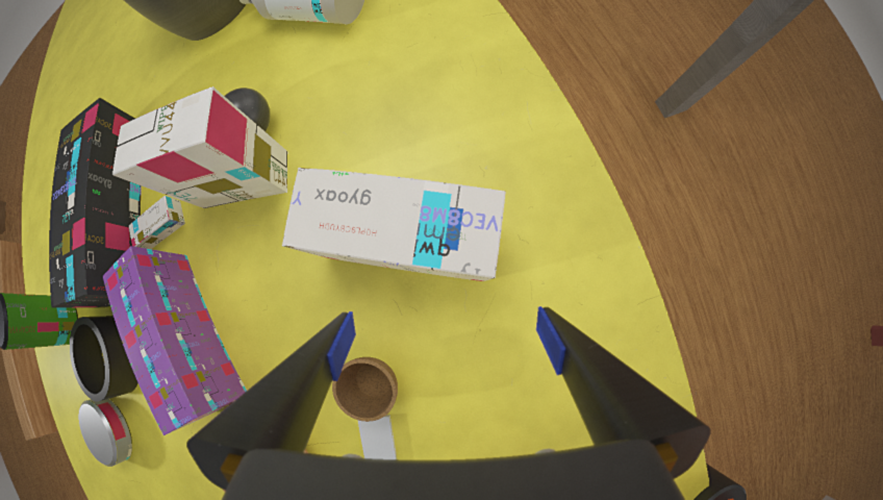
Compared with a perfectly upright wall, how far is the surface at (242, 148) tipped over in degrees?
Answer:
approximately 0 degrees
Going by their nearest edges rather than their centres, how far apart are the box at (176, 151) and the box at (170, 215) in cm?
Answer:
approximately 2.9 cm
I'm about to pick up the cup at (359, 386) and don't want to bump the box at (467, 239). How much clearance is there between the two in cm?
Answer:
approximately 6.7 cm
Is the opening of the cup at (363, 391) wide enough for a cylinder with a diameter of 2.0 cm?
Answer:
yes
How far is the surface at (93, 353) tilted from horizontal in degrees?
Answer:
approximately 90 degrees
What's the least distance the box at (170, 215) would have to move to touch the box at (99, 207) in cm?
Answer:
approximately 0.6 cm
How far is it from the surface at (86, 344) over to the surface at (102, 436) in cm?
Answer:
approximately 11.0 cm
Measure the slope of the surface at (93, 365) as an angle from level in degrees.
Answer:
approximately 90 degrees
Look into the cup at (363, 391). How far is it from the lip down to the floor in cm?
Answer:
approximately 3.3 cm
